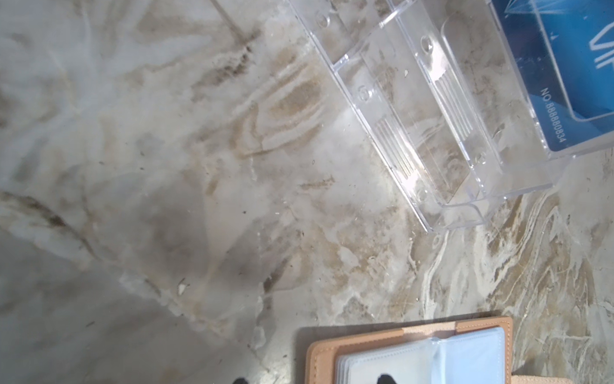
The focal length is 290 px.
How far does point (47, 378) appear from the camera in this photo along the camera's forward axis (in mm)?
84

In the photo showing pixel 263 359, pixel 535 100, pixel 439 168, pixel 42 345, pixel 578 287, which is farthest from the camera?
pixel 578 287

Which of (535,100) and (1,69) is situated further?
(535,100)

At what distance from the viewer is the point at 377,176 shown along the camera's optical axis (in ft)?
0.50

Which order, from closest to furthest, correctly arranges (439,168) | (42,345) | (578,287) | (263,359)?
(42,345) < (263,359) < (439,168) < (578,287)

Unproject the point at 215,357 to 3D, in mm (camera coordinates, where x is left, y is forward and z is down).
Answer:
(35, 106, 59)

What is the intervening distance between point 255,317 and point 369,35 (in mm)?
142

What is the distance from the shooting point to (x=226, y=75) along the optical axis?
12.2cm

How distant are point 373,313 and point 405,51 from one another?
0.14m

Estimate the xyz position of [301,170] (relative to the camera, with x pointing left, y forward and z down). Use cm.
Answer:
(0.2, 13.3, -0.8)

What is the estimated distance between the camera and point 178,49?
115 millimetres

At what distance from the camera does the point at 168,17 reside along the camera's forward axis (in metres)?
0.12

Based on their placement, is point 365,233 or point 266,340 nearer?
point 266,340

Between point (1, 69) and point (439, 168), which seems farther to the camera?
point (439, 168)

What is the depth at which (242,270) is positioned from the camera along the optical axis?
0.12 metres

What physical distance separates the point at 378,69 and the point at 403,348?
13.6 cm

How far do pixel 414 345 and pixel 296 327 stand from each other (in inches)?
2.68

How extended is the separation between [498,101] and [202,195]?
21.4 centimetres

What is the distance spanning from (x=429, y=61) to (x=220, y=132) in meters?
0.14

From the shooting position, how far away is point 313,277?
129 mm

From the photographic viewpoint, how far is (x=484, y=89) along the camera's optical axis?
0.21m

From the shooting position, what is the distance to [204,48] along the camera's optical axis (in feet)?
0.39

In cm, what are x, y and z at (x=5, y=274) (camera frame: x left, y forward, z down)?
(8.7, 8.3, 2.2)
